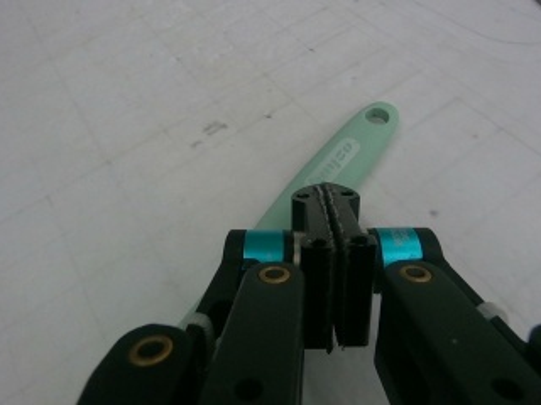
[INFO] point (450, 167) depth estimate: 11.3 cm
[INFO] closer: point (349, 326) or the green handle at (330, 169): point (349, 326)
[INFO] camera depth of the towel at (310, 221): not found
